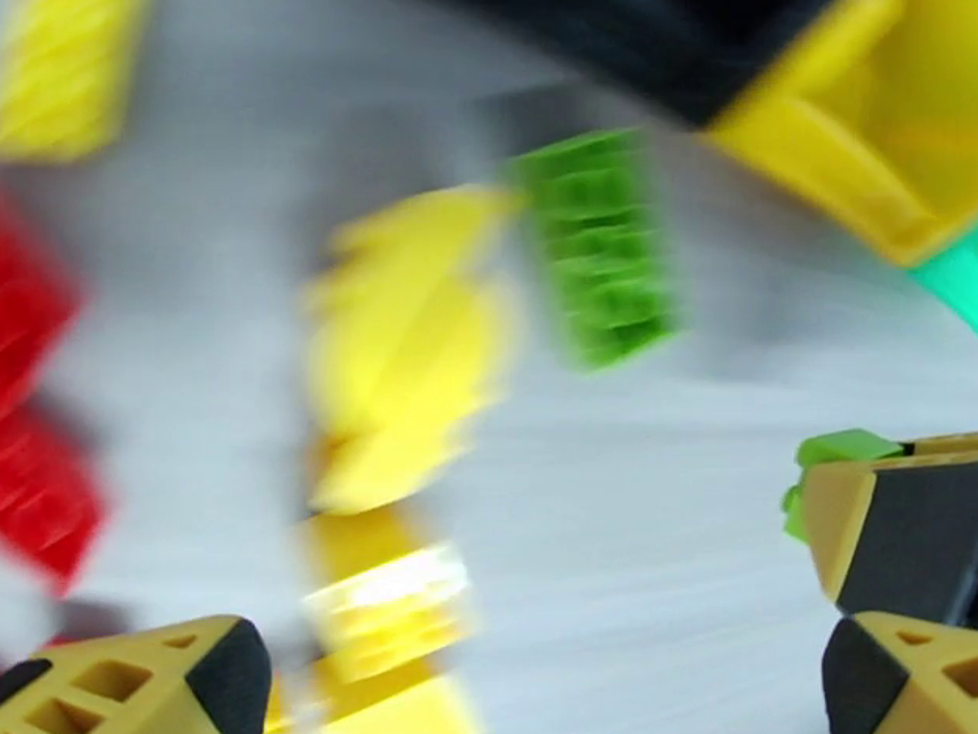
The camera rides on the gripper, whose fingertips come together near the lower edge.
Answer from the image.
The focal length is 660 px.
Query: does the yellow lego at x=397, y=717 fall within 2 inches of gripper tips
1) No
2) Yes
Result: 1
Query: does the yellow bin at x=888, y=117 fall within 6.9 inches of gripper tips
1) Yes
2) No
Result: 2
